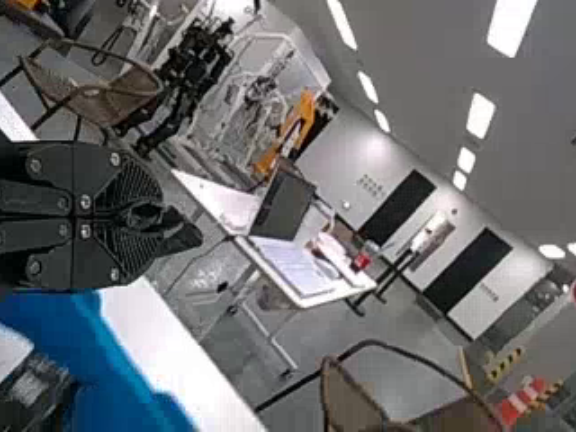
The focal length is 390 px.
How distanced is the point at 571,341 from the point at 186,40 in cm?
742.8

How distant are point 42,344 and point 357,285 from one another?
147.9cm

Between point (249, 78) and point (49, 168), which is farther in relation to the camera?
point (249, 78)

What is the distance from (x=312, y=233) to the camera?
1.530 m

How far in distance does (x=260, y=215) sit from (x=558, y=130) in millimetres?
3946

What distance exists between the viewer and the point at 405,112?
23.433 ft

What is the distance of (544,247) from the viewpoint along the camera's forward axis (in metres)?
8.058

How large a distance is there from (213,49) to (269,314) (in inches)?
84.50

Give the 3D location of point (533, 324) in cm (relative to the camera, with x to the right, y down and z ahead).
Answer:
(440.1, 195.4, 699.3)

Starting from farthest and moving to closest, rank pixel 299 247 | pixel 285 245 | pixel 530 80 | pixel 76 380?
pixel 530 80 > pixel 299 247 > pixel 285 245 > pixel 76 380

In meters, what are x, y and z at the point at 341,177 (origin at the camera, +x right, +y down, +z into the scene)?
(1.242, -0.911, 9.198)

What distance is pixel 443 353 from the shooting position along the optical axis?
19.858 feet

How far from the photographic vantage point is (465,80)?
4.418m

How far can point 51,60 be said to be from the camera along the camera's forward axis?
12.115ft

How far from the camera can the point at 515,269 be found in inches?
347.47

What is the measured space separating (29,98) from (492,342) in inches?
383.75

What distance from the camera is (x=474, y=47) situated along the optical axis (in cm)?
372.7

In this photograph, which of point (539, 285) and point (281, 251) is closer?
point (281, 251)

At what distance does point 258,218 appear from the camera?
1.148 meters

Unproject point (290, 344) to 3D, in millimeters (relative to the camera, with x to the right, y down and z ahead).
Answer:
(17, 853, 2592)

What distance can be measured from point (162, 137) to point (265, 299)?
2345 millimetres

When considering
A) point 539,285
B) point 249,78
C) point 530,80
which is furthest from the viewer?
point 539,285

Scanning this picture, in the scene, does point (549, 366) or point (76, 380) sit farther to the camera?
point (549, 366)
